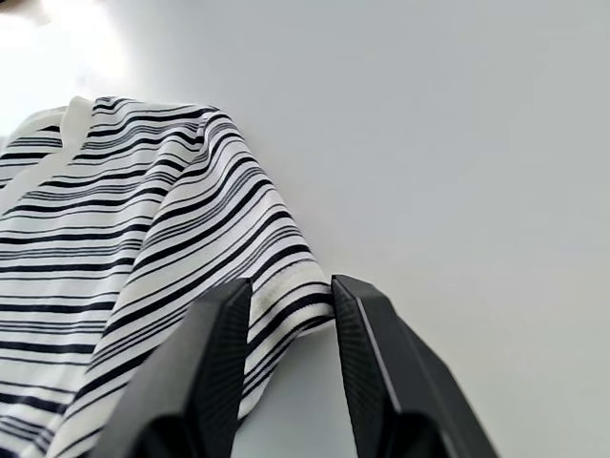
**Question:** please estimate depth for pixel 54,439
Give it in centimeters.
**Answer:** 11.2

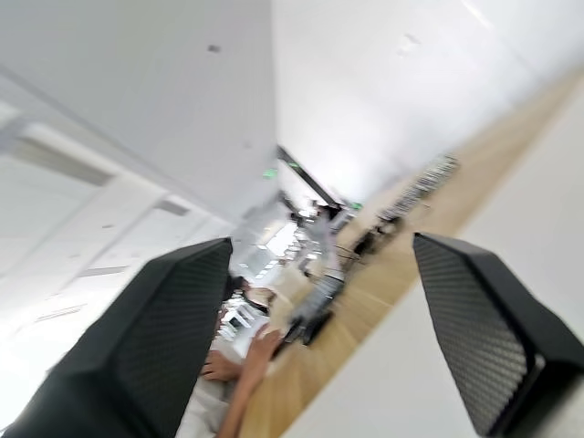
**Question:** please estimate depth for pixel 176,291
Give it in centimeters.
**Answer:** 6.8

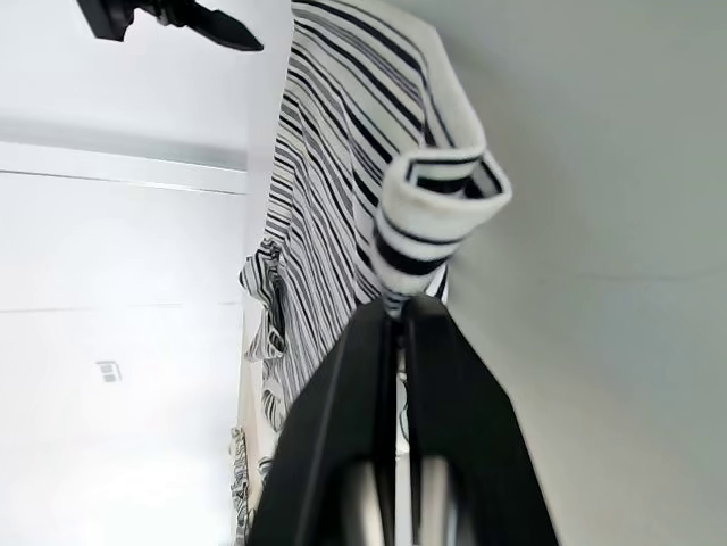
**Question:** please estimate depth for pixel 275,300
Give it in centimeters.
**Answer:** 30.1

